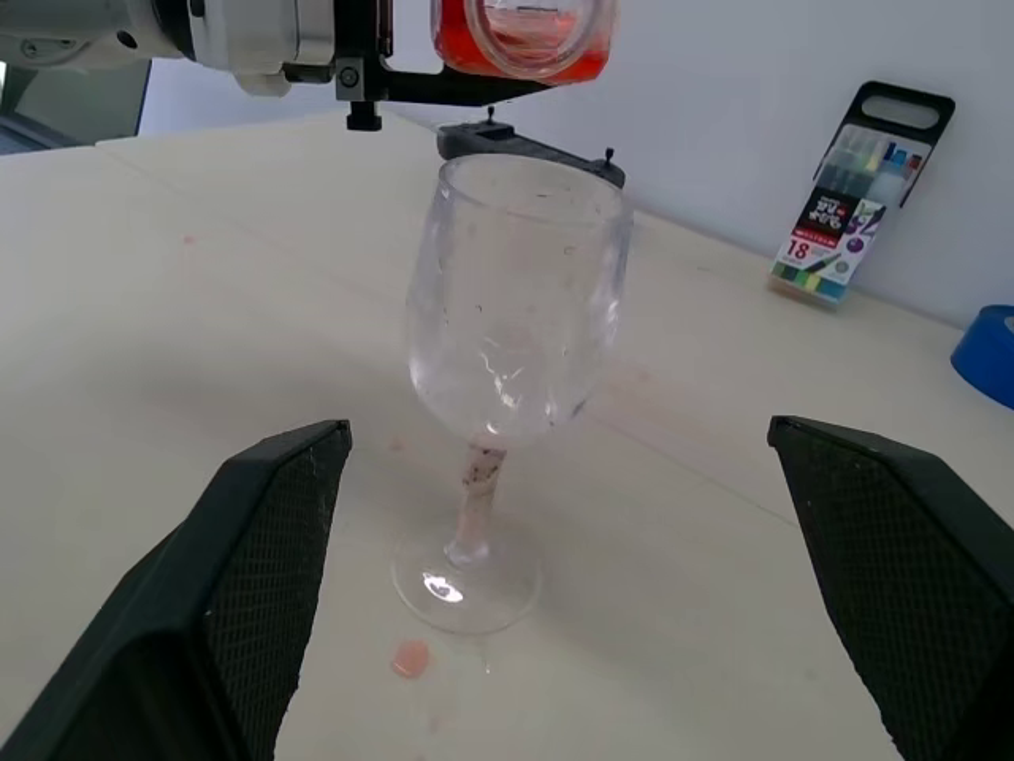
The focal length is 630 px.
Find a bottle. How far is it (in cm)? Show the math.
Location: (487, 35)
Edges: (434, 42), (610, 42)
Size in pixels = 610 − 434 = 176 px
Actual size ≈ 6.1 cm
Distance = focal length × actual size / size in pixels = 630 × 6.1 / 176 = 21.8 cm
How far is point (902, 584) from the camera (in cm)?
7.1
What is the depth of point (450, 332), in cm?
19.6
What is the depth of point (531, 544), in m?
0.292
